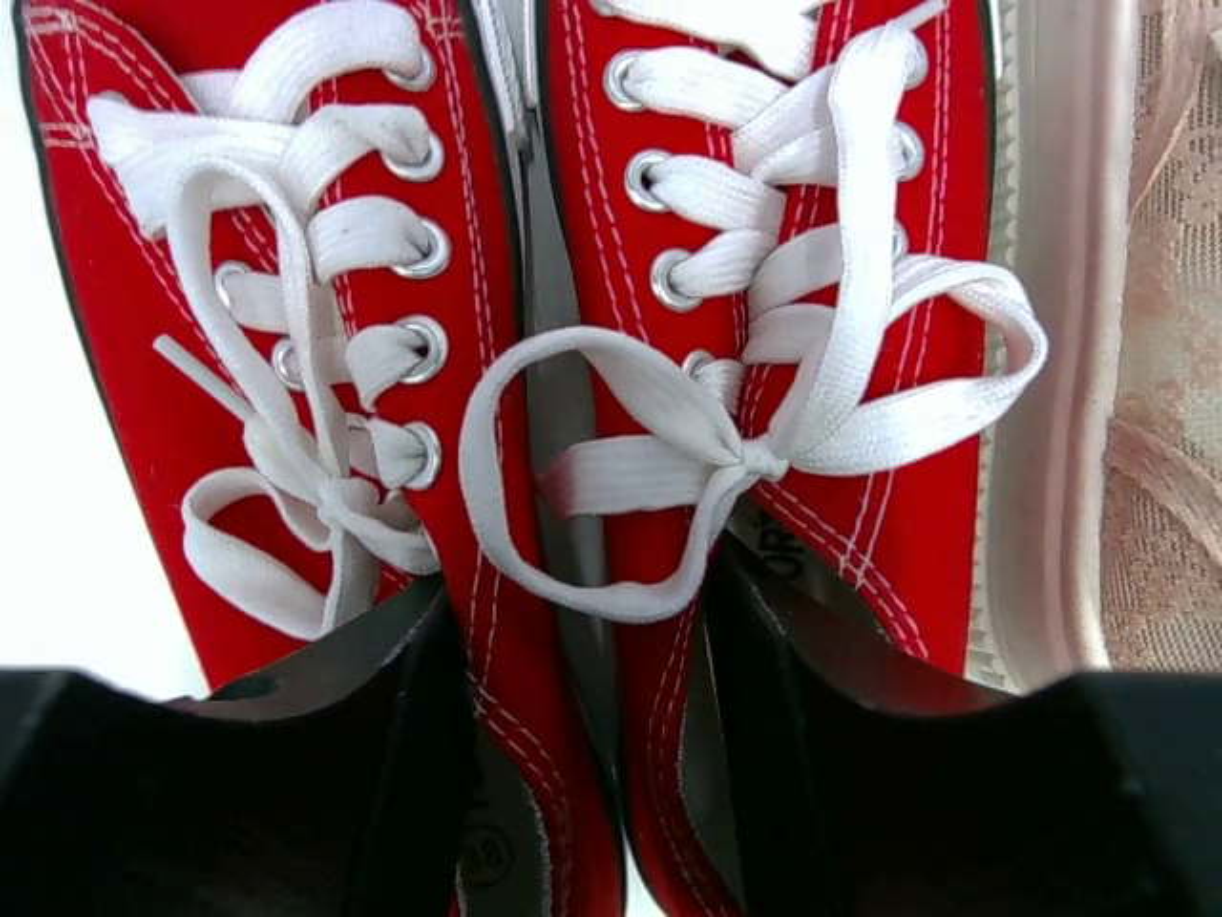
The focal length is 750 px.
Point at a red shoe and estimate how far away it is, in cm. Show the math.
Position in the image: (718, 128)
Edges: (477, 389), (976, 486)
Apparent size = √((976 − 477)² + (486 − 389)²) = 508 px
Physical size ≈ 7.4 cm
Distance from the camera = focal length × physical size ÷ apparent size = 750 × 7.4 ÷ 508 = 10.9 cm
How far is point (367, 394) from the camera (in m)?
0.103
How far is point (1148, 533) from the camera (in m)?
0.118
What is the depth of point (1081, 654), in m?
0.128
